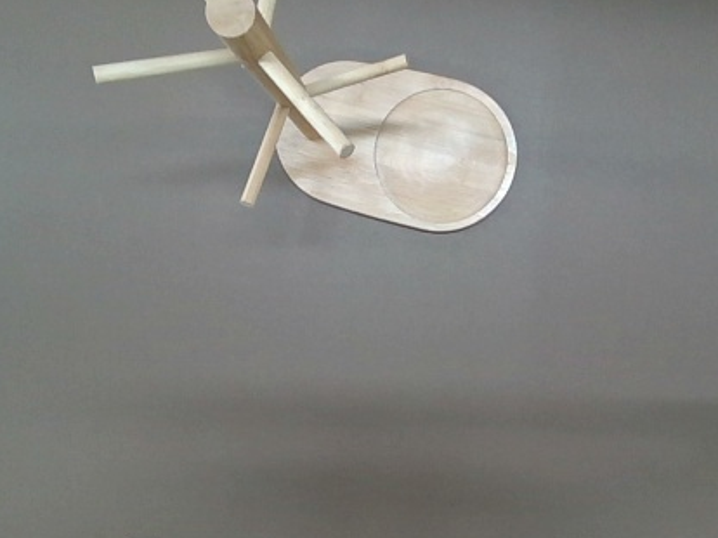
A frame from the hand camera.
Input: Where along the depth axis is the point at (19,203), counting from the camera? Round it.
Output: 0.64 m
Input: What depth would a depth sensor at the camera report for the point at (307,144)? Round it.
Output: 0.62 m
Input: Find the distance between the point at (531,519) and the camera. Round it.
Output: 0.62 m
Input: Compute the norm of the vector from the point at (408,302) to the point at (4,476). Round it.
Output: 0.42 m
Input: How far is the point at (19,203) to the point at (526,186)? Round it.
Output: 0.46 m
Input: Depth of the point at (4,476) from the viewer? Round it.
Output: 0.65 m
